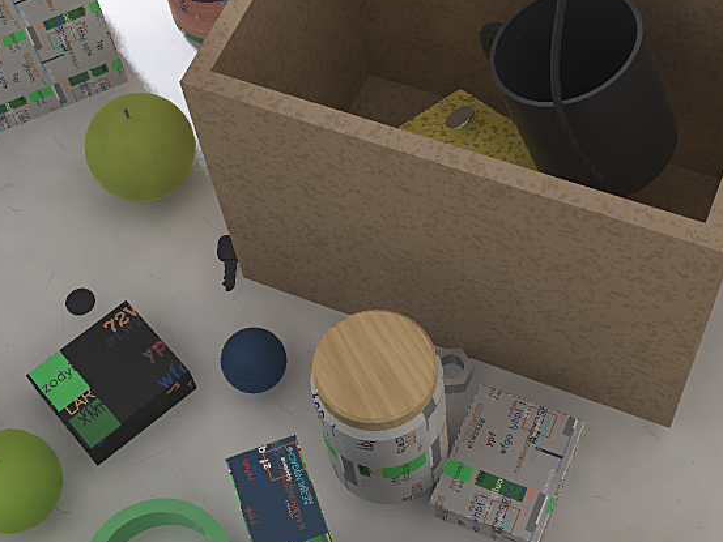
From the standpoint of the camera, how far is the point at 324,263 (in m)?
0.85

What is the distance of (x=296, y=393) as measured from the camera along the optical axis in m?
0.87

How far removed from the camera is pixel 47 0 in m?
0.91

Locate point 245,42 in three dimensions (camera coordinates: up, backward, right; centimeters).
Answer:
(13.0, -76.2, -6.6)

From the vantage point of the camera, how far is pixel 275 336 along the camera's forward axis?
86.1 centimetres

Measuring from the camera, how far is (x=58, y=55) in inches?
37.72

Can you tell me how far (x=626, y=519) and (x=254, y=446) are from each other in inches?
9.32

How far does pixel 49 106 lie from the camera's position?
3.271 ft

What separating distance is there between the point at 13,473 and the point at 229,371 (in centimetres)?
14.6

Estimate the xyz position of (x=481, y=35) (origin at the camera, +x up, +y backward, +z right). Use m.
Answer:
(0.145, -0.829, 0.074)

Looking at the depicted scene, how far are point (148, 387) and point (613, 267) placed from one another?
317mm

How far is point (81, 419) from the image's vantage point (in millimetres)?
848

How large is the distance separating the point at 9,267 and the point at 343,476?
0.972 feet

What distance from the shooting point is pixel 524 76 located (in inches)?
32.48

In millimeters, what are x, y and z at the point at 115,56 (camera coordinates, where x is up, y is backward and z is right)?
(158, -984, -181)

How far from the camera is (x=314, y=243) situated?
829mm
